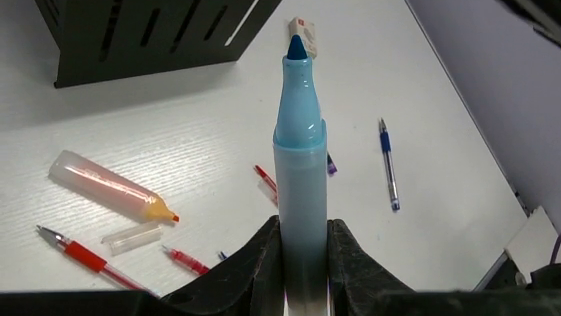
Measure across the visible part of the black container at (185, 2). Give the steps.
True span ≈ 19.4 cm
Edge pixels: (41, 12), (272, 12)
Span in the image = 272 - 41 = 231 px
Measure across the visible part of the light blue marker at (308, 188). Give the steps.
True span ≈ 1.4 cm
Edge pixels: (278, 188), (326, 188)
Span in the image = 326 - 278 = 48 px
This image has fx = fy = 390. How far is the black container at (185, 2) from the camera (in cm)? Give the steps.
Depth = focal length × true span / span in the image = 390 × 19.4 / 231 = 32.8 cm
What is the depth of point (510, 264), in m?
0.624
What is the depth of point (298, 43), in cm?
9.7
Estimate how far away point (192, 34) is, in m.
0.351
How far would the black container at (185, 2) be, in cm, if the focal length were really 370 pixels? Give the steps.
Depth = focal length × true span / span in the image = 370 × 19.4 / 231 = 31.1 cm
